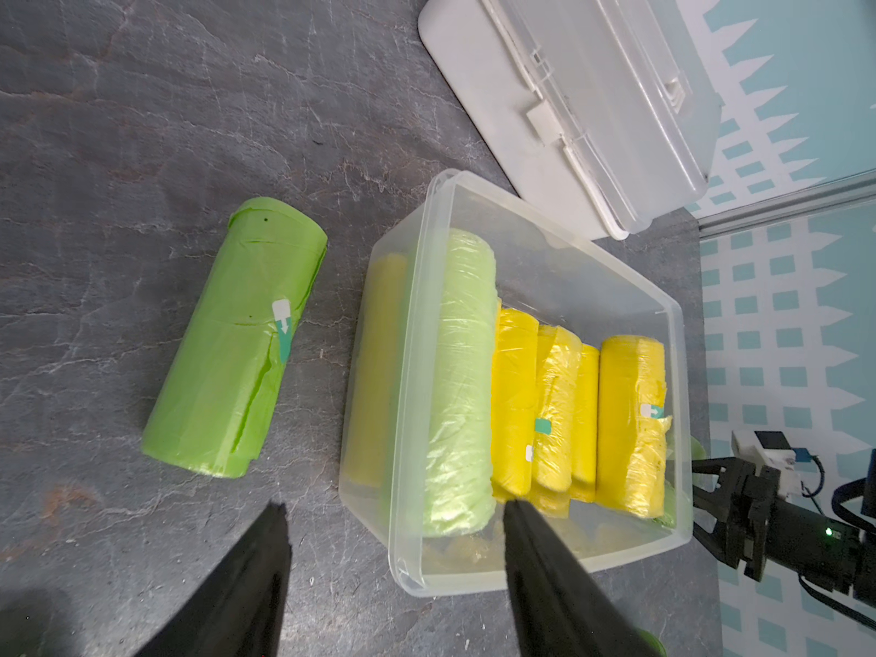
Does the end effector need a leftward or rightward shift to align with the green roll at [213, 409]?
left
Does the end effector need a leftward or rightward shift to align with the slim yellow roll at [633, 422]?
right
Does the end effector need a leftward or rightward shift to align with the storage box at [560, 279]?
right
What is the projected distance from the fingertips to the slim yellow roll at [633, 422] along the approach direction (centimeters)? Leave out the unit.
17.4
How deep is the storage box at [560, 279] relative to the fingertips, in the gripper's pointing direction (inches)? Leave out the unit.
8.9
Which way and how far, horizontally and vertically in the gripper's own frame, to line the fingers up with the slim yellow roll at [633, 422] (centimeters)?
20.1 to the right, then 12.2 down
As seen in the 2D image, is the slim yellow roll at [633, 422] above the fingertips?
yes
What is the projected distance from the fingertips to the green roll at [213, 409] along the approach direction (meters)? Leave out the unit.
0.063
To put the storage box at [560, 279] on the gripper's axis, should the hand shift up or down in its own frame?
down
